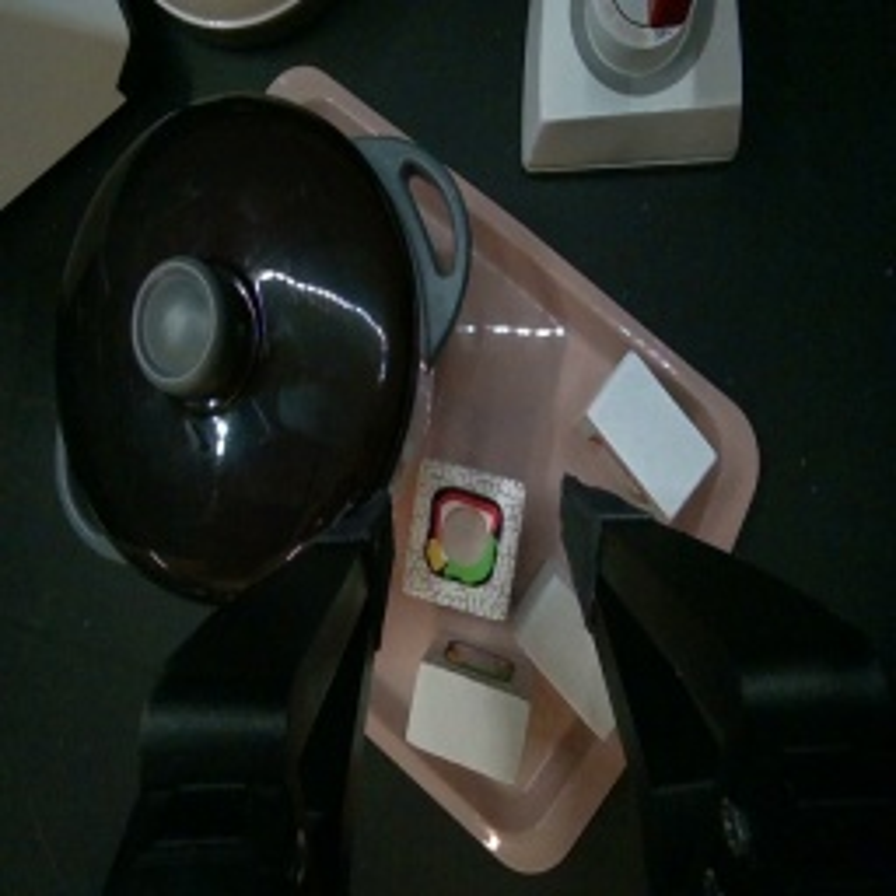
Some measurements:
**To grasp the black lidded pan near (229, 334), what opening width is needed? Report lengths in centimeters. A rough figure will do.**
11 cm

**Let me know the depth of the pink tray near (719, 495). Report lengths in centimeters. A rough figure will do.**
20 cm

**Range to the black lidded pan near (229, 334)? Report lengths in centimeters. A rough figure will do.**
14 cm

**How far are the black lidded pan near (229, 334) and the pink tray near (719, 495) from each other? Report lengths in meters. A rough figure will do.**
0.17 m

